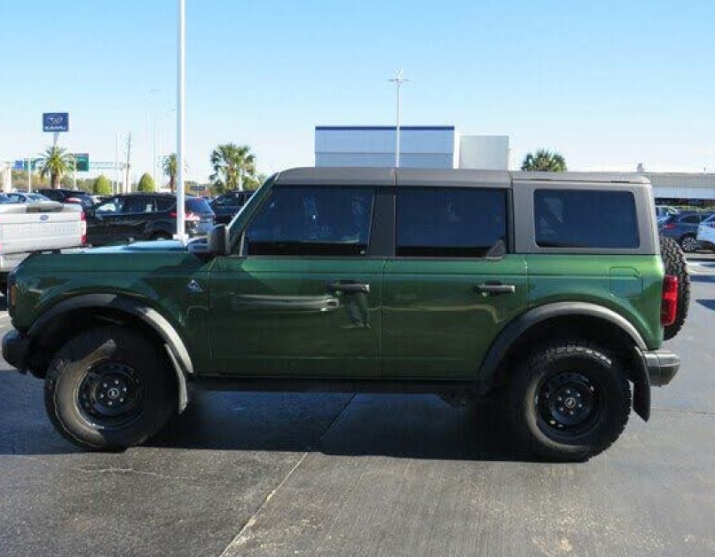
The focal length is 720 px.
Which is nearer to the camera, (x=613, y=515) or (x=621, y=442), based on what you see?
(x=613, y=515)

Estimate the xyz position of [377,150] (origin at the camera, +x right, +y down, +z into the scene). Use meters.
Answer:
(2.00, -12.78, 71.71)

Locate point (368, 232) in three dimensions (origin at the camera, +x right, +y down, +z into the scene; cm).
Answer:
(7, -31, 475)

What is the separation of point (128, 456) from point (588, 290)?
10.6 ft

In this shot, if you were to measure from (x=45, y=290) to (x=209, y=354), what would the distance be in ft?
3.86

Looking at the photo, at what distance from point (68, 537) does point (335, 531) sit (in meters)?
1.36

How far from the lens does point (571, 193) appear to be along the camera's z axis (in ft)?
15.7

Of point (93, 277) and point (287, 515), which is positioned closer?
point (287, 515)

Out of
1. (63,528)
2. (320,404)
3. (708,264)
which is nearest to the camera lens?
(63,528)

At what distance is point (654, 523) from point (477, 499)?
959 mm

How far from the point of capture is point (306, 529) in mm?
3799

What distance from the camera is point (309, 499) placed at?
4.17 metres

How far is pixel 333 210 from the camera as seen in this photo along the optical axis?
4790 mm

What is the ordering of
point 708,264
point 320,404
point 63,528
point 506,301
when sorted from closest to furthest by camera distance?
point 63,528, point 506,301, point 320,404, point 708,264

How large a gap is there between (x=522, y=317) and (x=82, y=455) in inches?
121

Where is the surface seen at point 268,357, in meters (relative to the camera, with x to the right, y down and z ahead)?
(-0.59, 0.52, 4.77)

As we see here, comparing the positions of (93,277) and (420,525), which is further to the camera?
(93,277)

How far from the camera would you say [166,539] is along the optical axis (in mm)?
3676

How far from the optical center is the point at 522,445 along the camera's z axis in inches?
192

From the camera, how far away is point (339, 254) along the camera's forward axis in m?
4.73

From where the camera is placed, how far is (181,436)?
5258 millimetres

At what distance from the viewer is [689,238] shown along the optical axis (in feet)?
87.4

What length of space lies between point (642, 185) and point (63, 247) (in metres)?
8.85
